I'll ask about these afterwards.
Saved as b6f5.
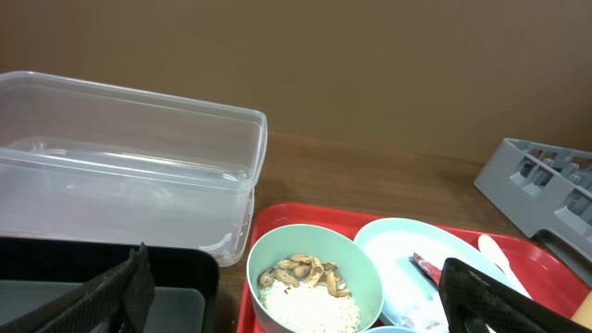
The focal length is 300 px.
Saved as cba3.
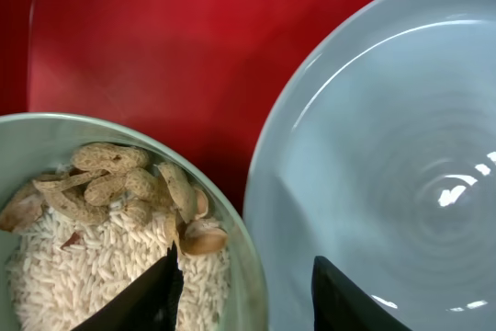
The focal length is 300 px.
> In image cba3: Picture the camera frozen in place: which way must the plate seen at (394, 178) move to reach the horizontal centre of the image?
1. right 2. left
2. left
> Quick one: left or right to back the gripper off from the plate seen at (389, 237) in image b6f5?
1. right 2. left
2. left
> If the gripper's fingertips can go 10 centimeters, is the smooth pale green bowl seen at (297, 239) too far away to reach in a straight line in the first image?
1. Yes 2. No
1. Yes
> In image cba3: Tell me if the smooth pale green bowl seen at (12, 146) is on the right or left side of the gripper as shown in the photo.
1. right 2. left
2. left
